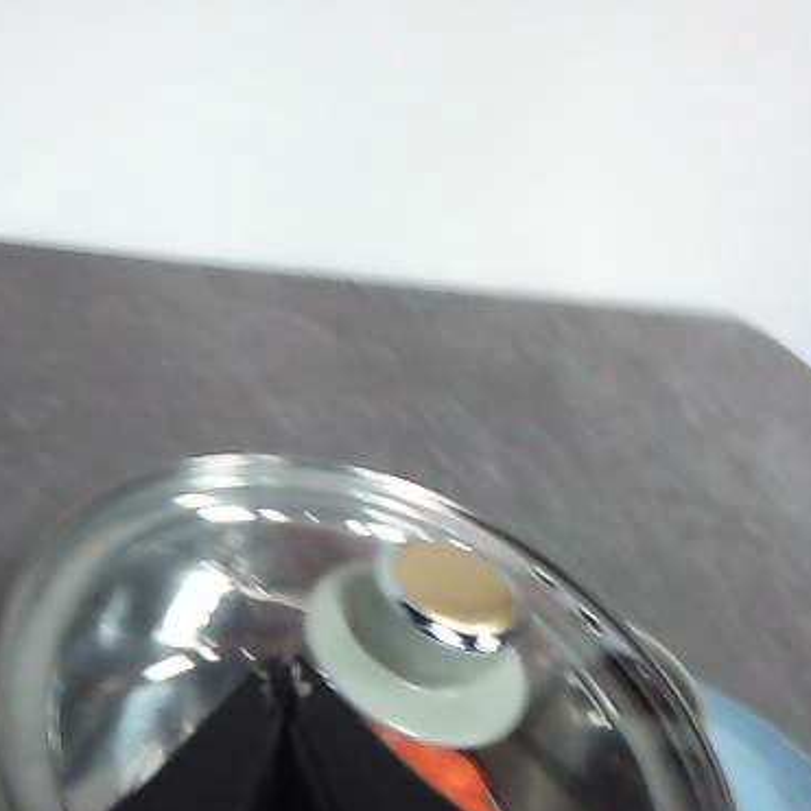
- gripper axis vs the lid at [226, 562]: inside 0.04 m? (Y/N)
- N
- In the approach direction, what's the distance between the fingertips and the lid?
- 0.227 m
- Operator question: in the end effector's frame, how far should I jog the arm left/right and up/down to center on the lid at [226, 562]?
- 0.022 m left and 0.086 m down
